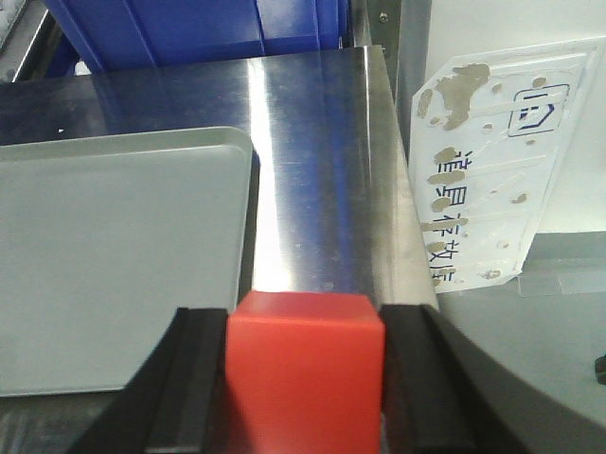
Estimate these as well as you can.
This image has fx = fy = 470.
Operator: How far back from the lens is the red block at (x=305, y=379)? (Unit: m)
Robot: 0.096 metres
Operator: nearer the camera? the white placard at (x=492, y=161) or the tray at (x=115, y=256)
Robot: The tray
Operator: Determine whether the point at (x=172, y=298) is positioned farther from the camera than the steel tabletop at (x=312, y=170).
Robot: Nope
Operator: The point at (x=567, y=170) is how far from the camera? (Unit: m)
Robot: 0.971 metres
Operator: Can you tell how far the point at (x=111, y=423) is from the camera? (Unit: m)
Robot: 0.073 metres
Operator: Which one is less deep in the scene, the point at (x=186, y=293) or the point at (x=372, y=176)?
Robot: The point at (x=186, y=293)
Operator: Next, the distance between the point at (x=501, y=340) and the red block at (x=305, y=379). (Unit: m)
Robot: 1.147 metres
